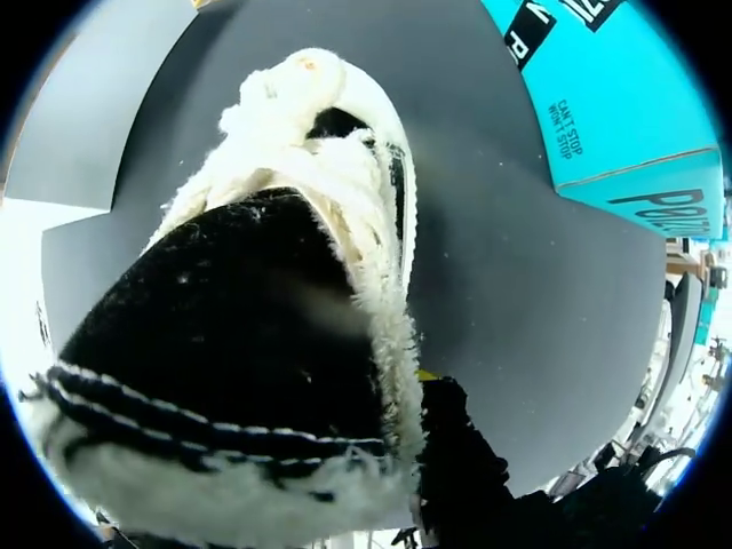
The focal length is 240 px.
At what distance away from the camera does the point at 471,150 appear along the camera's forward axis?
136 millimetres

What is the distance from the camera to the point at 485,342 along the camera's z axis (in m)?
0.145

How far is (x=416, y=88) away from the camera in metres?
0.132

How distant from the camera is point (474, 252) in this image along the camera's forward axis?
0.141m

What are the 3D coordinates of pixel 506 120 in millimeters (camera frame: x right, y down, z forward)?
(106, -114, 135)

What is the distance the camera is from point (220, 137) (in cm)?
13.0

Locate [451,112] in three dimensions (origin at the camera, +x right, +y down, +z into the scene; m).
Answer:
(0.058, -0.109, 0.134)

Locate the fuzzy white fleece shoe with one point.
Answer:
(343, 195)

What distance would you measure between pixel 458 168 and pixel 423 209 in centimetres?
3.8

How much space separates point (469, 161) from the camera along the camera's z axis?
0.448ft

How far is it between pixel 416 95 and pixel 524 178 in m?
0.096

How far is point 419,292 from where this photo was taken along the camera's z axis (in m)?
0.141

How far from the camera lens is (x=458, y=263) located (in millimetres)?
140

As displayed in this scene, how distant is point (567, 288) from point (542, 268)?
0.038 m

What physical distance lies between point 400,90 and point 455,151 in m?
0.058
